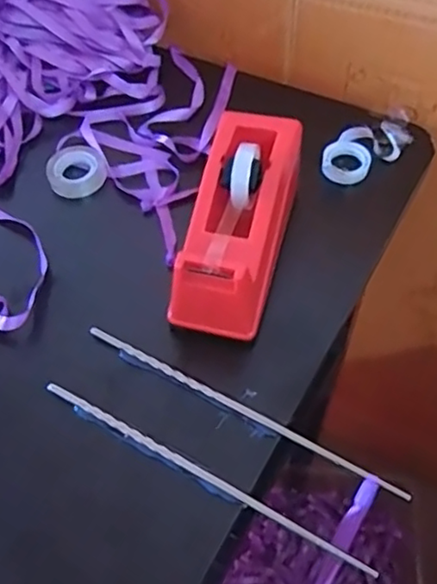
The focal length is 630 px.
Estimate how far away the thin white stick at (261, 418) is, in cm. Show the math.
Edges: (88, 332), (413, 497)
True size ≈ 22.8 cm
Size in the image = sqrt((413 - 88)^2 + (497 - 332)^2) = 364 px
Distance = focal length * true size / size in the image = 630 * 22.8 / 364 = 39.5 cm
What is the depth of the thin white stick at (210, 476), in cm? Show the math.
Edges: (45, 386), (378, 576)
True size ≈ 23.1 cm
Size in the image = sqrt((378 - 45)^2 + (576 - 386)^2) = 383 px
Distance = focal length * true size / size in the image = 630 * 23.1 / 383 = 38.0 cm
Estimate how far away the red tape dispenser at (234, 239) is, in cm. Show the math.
Edges: (265, 115), (206, 333)
True size ≈ 15.6 cm
Size in the image = sqrt((265 - 206)^2 + (333 - 115)^2) = 226 px
Distance = focal length * true size / size in the image = 630 * 15.6 / 226 = 43.5 cm
